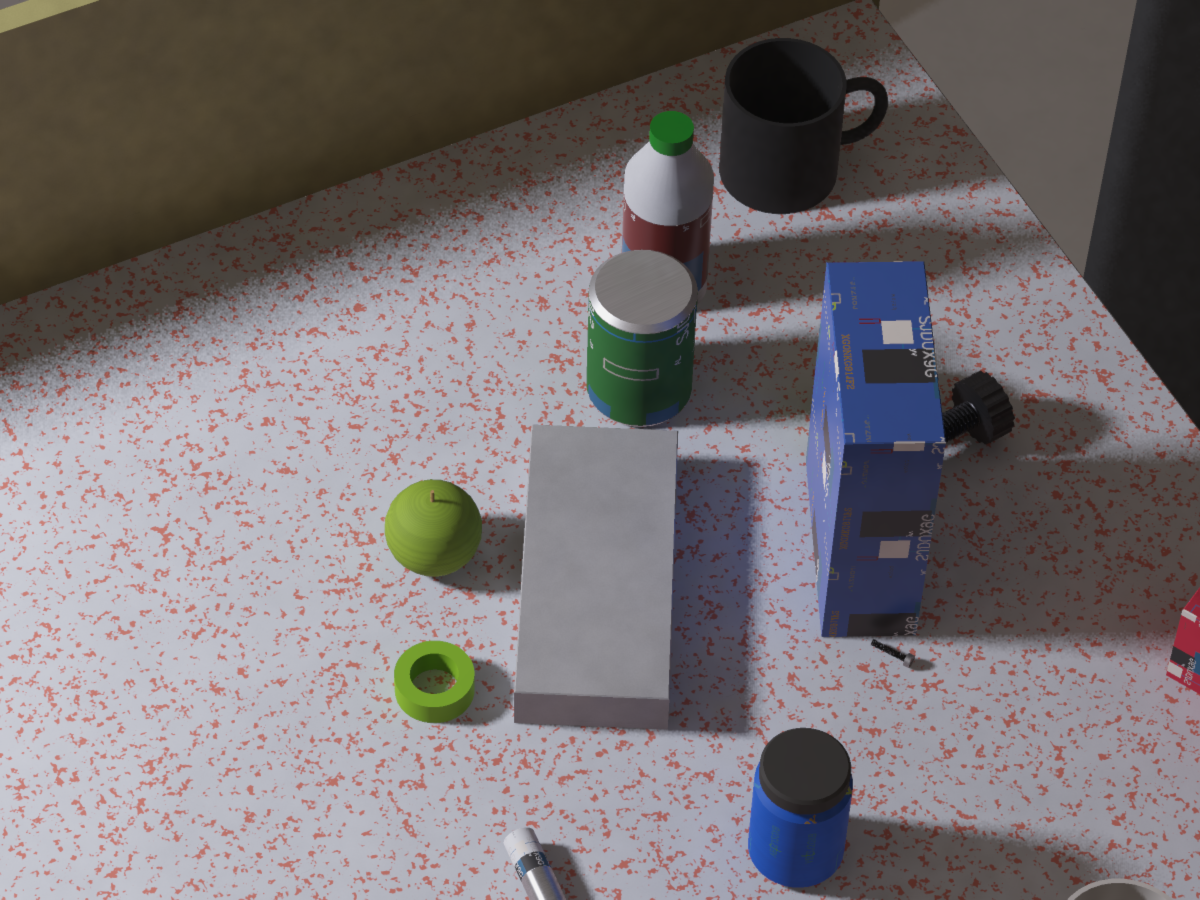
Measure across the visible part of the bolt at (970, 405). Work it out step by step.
True span ≈ 4.7 cm
Opposite edges: (958, 381), (988, 442)
Apparent span = √((988 − 958)² + (442 − 381)²) = 68 px
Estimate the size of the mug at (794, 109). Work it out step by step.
True span ≈ 12.6 cm
Opposite edges: (740, 202), (828, 52)
Apparent span = √((828 − 740)² + (202 − 52)²) = 174 px
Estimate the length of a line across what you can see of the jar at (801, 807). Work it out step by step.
True span ≈ 6.0 cm
Opposite edges: (752, 802), (849, 812)
Apparent span = √((849 − 752)² + (812 − 802)²) = 98 px
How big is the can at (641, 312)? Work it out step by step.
True span ≈ 12.5 cm
Opposite edges: (635, 425), (645, 250)
Apparent span = √((645 − 635)² + (425 − 250)²) = 175 px
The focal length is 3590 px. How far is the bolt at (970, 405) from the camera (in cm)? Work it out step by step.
Depth = focal length × true span / apparent span = 3590 × 4.7 / 68 = 248.1 cm
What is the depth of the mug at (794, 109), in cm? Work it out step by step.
Depth = focal length × true span / apparent span = 3590 × 12.6 / 174 = 260.0 cm
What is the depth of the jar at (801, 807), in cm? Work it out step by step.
Depth = focal length × true span / apparent span = 3590 × 6.0 / 98 = 219.8 cm
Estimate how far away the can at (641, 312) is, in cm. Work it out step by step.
Depth = focal length × true span / apparent span = 3590 × 12.5 / 175 = 256.4 cm
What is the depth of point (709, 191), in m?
2.482
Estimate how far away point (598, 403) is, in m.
2.497
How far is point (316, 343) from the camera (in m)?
2.541
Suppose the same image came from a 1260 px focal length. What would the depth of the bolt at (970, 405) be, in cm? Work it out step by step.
Depth = focal length × true span / apparent span = 1260 × 4.7 / 68 = 87.1 cm
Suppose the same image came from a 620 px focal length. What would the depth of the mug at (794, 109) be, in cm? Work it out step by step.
Depth = focal length × true span / apparent span = 620 × 12.6 / 174 = 44.9 cm
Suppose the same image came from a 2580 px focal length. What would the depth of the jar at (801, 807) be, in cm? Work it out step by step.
Depth = focal length × true span / apparent span = 2580 × 6.0 / 98 = 158.0 cm
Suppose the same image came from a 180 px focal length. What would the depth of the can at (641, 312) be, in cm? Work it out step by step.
Depth = focal length × true span / apparent span = 180 × 12.5 / 175 = 12.9 cm
